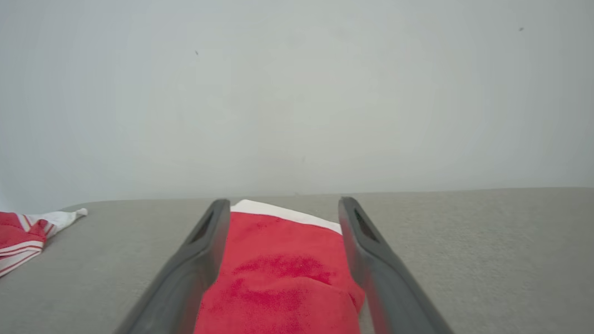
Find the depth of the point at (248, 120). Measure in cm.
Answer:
Looks like 59.3 centimeters.
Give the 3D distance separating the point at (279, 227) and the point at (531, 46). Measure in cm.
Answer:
Looks like 51.0 centimeters.
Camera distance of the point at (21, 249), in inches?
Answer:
About 14.8 inches from the camera.
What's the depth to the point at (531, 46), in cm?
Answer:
The camera is 44.8 centimeters from the point at (531, 46).
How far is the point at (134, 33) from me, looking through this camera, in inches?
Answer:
22.7 inches.
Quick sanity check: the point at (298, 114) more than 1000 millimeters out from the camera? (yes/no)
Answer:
no
